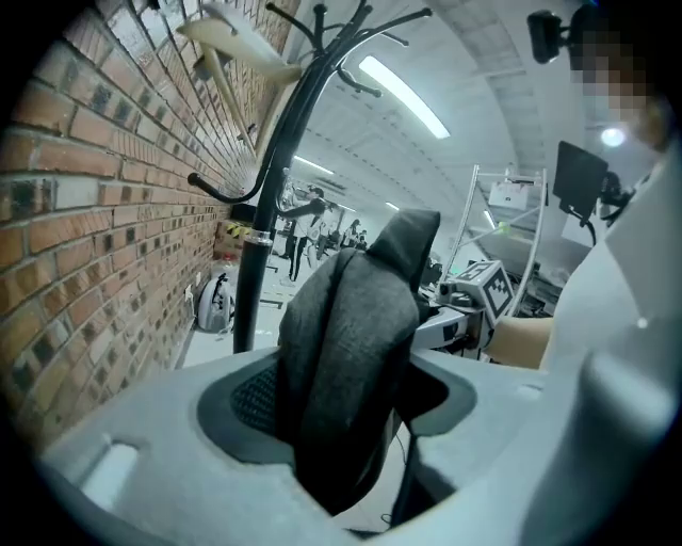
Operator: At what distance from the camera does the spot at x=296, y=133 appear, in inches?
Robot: Close to 8.7in.
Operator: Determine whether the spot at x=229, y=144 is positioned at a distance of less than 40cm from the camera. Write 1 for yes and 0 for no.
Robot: 0
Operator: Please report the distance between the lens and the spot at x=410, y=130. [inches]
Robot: Estimated at 74.2in.
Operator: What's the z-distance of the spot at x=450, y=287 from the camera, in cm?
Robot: It's about 23.3cm away.
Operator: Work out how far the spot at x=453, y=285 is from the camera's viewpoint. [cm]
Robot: Approximately 23.1cm.
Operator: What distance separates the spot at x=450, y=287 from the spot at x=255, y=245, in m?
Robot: I'd say 0.335m.
